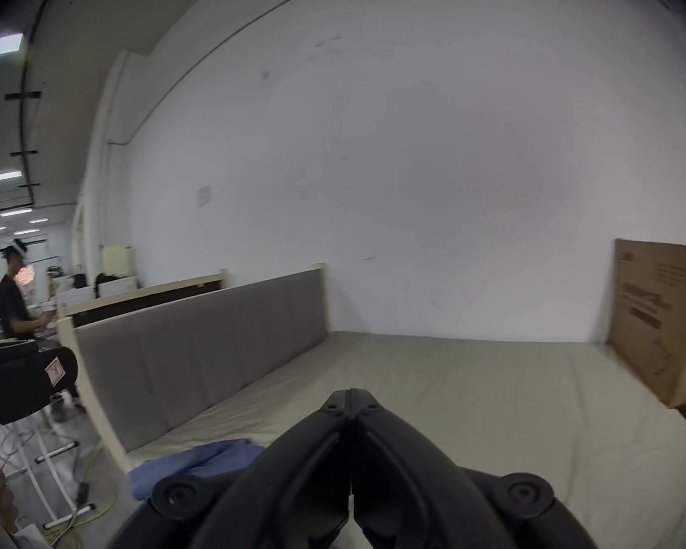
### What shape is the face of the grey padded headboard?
A long rectangle

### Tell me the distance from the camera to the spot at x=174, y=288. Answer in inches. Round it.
52 inches.

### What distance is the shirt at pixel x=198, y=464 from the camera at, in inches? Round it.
16 inches.

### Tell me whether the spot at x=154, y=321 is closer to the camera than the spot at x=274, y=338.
Yep.

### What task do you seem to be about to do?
Possibly handling or folding the blue cloth on the bed

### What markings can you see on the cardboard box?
It has dark printed text and symbols on its side.

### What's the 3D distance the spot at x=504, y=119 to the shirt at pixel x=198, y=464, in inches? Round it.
63 inches.

